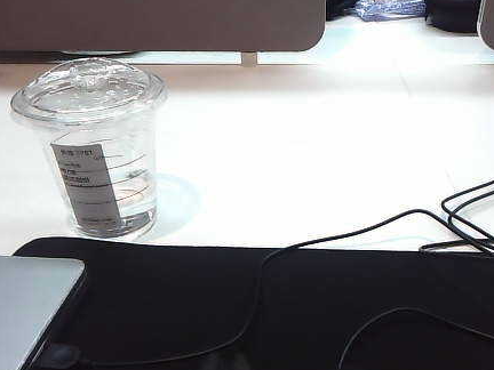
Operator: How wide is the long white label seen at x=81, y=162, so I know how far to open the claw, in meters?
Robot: 0.031 meters
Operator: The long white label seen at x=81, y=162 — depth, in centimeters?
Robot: 33.0 centimeters
